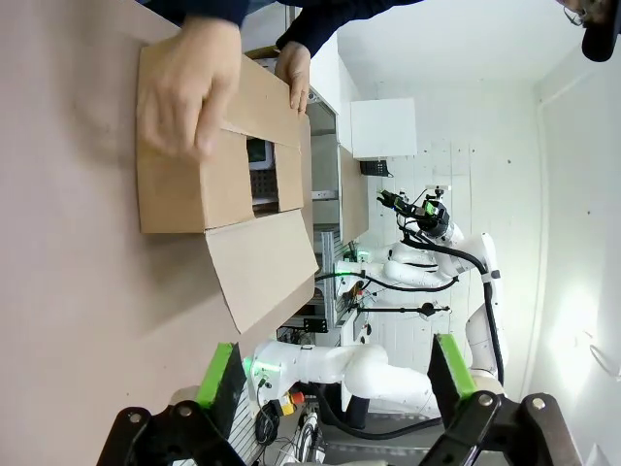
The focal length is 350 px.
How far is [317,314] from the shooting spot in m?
2.260

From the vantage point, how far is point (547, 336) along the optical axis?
2785mm

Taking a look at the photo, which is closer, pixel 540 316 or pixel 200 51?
pixel 200 51

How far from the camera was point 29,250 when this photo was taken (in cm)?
25.5

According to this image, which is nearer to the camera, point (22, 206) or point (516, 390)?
point (22, 206)

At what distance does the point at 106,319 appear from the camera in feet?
1.161

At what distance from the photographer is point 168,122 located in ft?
1.012

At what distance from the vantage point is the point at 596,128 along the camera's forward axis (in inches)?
75.94

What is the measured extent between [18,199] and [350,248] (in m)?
2.244

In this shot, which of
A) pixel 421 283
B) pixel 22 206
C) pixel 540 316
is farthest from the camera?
pixel 540 316

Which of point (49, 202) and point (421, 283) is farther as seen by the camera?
point (421, 283)

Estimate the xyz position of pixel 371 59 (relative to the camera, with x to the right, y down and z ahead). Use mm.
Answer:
(452, -1607, 2633)

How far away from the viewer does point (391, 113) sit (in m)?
2.100

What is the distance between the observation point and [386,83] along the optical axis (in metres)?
3.084

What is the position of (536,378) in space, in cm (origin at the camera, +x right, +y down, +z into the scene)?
(222.4, 129.5, 292.6)

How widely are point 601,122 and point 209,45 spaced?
9.161 feet

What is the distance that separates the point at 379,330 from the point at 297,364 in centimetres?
275.6

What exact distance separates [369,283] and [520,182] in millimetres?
1792

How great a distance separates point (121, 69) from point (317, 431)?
1343 mm

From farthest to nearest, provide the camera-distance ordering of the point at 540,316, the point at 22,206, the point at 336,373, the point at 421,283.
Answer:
the point at 540,316 > the point at 421,283 > the point at 336,373 > the point at 22,206

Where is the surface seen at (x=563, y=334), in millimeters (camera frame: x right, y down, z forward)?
(2157, 734, 2492)

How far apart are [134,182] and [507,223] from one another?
3326 mm

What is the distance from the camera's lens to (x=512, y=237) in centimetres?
301.2
